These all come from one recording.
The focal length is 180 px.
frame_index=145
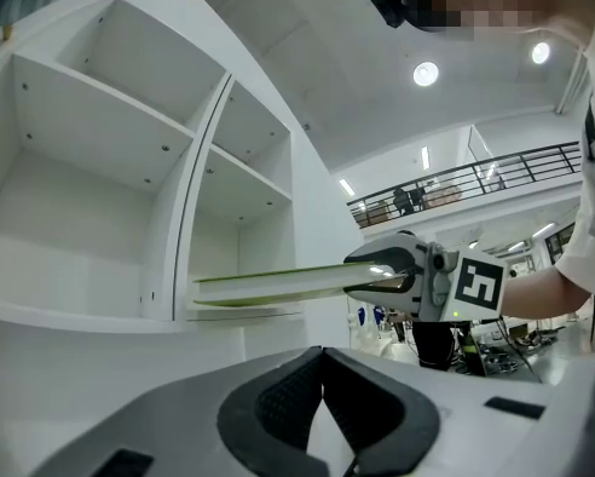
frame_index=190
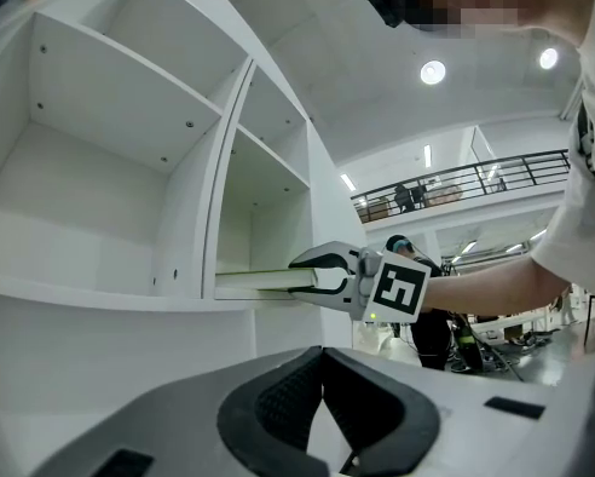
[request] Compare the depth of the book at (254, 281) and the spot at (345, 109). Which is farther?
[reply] The spot at (345, 109)
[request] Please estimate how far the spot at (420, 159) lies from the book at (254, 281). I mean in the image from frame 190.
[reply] 521.1 cm
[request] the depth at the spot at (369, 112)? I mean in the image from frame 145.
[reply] 360.1 cm
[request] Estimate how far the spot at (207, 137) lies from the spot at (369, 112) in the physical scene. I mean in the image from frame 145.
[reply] 460.5 cm
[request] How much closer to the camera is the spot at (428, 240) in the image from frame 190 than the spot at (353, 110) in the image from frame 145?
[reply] 74.7 cm
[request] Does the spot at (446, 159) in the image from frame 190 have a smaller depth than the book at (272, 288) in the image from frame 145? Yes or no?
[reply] No
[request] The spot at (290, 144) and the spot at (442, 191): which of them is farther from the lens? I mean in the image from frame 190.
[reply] The spot at (442, 191)
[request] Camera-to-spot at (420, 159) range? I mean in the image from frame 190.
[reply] 387.1 cm
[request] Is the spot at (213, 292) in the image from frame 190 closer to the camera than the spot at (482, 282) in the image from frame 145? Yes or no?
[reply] No
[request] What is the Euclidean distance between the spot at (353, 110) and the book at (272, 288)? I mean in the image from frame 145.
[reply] 476.5 cm
